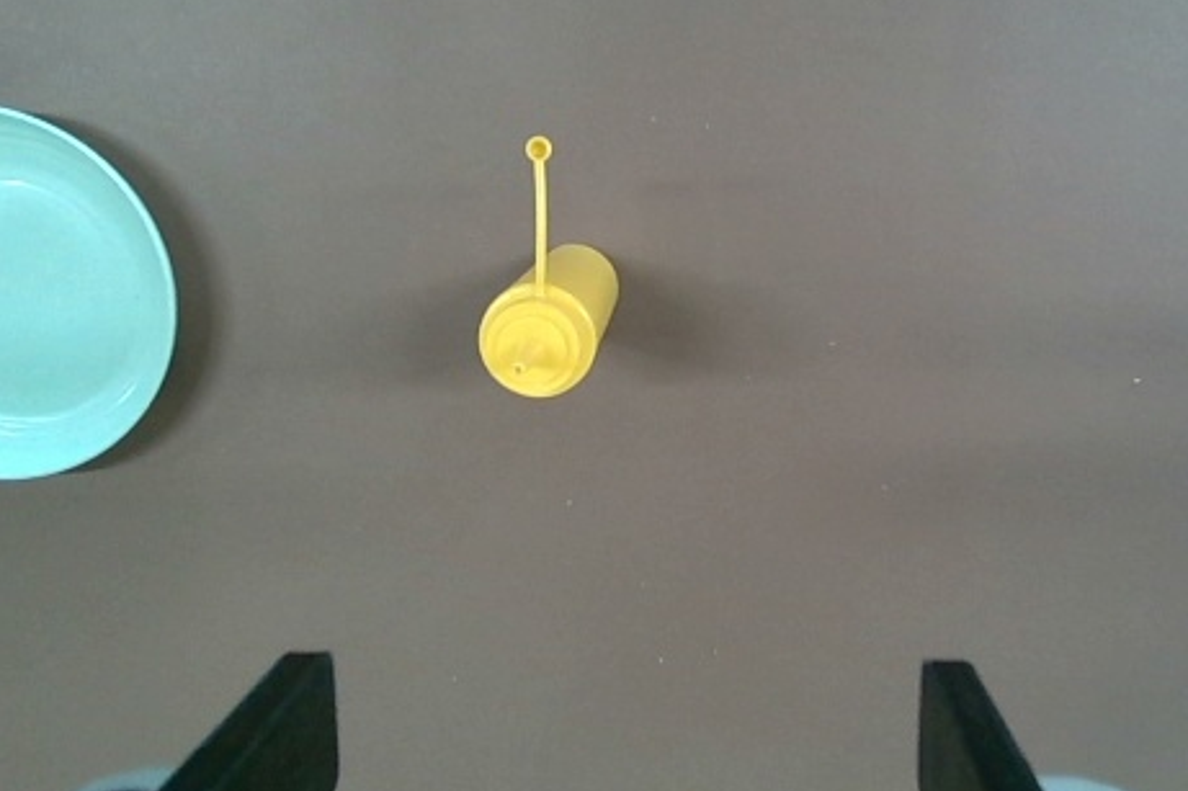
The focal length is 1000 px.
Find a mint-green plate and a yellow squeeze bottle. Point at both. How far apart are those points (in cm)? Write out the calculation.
Mint-green plate: at (21, 282), depth ≈ 53.1 cm
Yellow squeeze bottle: at (545, 325), depth ≈ 39.0 cm
Difference in the image plane ≈ 30.5 cm
Depth difference = 53.1 - 39.0 = 14.1 cm
Distance = √(difference in the image plane² + depth difference²) = √(30.5² + 14.1²) = 33.6 cm
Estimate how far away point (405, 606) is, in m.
0.573
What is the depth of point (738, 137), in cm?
52.4
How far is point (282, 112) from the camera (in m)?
0.521
